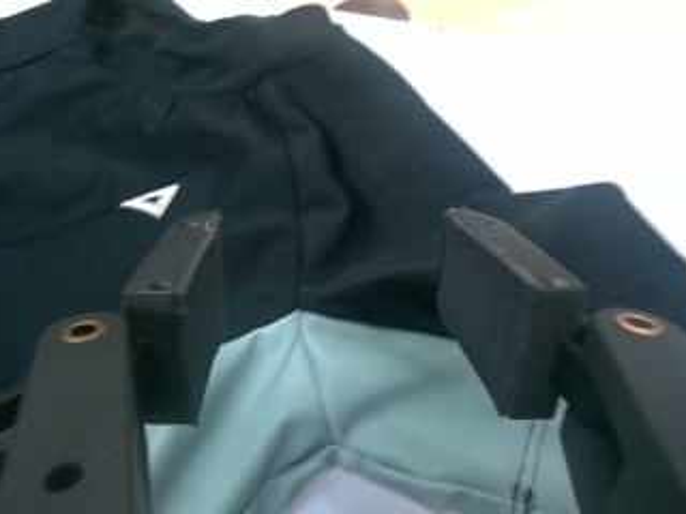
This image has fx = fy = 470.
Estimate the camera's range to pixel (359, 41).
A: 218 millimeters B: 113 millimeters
A

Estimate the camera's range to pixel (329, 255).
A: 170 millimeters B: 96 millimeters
A

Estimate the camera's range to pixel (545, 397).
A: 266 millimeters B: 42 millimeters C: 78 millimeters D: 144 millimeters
C

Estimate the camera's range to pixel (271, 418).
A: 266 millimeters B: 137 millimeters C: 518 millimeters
B

